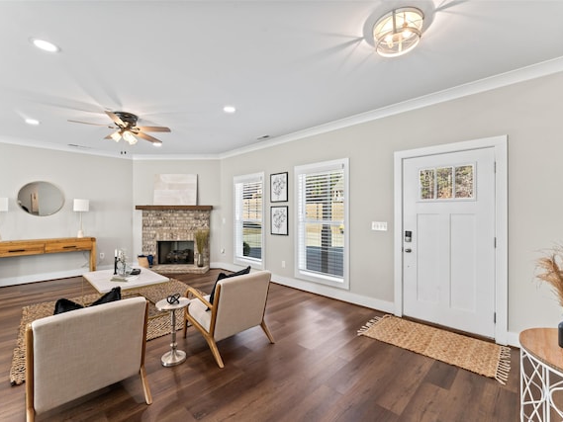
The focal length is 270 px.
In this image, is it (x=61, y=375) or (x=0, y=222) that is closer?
(x=61, y=375)

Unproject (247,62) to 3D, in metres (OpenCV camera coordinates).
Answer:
(-0.31, -1.33, 2.40)

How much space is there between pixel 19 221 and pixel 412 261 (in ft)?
21.9

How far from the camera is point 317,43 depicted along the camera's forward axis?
2.16 metres

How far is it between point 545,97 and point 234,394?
375 centimetres

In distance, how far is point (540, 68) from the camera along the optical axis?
255 cm

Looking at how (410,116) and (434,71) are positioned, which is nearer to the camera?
(434,71)

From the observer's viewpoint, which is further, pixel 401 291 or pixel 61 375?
pixel 401 291

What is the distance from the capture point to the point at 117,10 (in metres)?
1.74

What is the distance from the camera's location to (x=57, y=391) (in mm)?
1598

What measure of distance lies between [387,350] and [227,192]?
4526mm

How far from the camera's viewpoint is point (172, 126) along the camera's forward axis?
4.19 meters

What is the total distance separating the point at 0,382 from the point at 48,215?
4.09m

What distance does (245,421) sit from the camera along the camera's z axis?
5.72 ft

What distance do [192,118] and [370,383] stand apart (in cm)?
376

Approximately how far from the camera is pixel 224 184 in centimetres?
621

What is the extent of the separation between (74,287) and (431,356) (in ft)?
18.1

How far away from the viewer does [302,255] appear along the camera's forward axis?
184 inches

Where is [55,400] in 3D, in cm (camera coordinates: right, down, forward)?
(-138, 116, 160)

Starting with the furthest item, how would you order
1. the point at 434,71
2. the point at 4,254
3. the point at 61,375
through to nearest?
the point at 4,254 > the point at 434,71 > the point at 61,375

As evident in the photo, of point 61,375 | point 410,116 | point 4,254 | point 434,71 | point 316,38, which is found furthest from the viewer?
point 4,254

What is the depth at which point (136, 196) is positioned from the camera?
6254mm

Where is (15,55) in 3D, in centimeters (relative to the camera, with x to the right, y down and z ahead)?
(-228, -133, 223)
